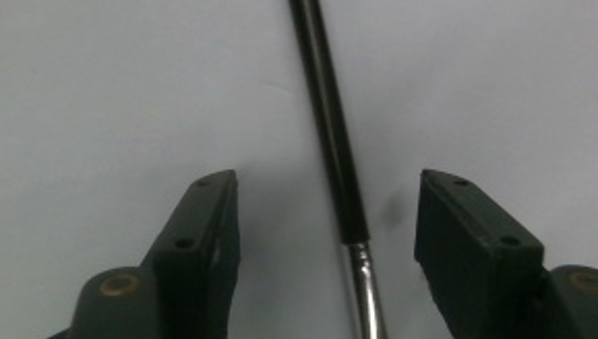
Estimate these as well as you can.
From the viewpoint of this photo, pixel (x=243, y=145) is 11.3 centimeters away.
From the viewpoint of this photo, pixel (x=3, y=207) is 10.5 centimeters away.
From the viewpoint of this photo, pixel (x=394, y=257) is 12.2 centimeters away.
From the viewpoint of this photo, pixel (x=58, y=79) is 10.5 centimeters away.
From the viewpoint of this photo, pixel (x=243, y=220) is 11.5 centimeters away.
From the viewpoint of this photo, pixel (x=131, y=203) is 11.0 centimeters away.
